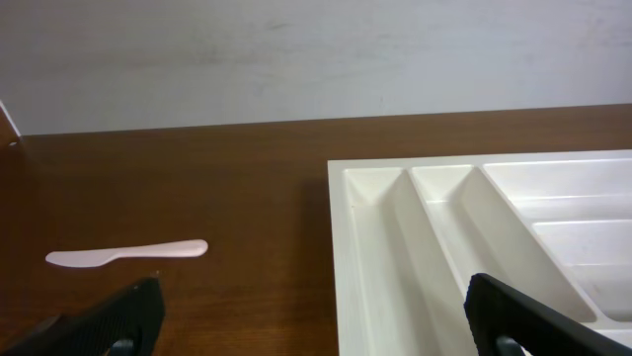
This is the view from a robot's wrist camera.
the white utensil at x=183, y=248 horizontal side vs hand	Left.
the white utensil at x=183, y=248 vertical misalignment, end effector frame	14 cm down.
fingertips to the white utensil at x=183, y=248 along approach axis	20 cm.
